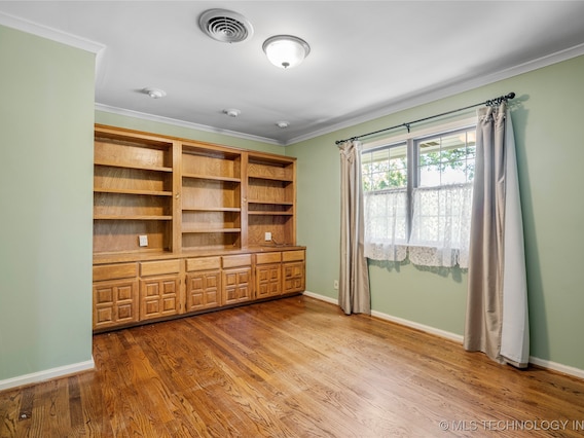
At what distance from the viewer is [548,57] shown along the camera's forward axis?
2.45 metres

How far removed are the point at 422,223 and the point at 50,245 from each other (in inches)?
134

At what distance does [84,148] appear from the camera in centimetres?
245

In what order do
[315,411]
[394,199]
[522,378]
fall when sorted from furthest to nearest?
[394,199]
[522,378]
[315,411]

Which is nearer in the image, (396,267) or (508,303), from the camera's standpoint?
(508,303)

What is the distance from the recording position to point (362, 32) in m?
2.22

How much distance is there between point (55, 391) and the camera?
7.15ft

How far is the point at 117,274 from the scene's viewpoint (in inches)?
130

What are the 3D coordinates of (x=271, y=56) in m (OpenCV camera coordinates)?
(-0.16, -1.29, 2.39)

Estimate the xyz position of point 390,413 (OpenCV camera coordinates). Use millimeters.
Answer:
(625, 1239, 1909)

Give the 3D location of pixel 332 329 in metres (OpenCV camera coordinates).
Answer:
(0.46, 1.24, 3.39)

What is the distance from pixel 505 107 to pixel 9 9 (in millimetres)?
3839

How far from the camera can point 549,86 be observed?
8.13 feet

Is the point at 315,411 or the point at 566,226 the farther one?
the point at 566,226

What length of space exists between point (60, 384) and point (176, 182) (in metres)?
2.37

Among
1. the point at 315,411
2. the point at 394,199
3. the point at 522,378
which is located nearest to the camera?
the point at 315,411

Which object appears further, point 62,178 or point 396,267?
point 396,267

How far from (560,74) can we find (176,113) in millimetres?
4035

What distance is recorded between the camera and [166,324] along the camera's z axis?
3.60 meters

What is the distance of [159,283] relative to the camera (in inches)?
140

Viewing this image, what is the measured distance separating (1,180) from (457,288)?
3940 millimetres

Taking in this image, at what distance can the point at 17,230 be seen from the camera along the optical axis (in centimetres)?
220

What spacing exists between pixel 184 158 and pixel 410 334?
12.2 ft
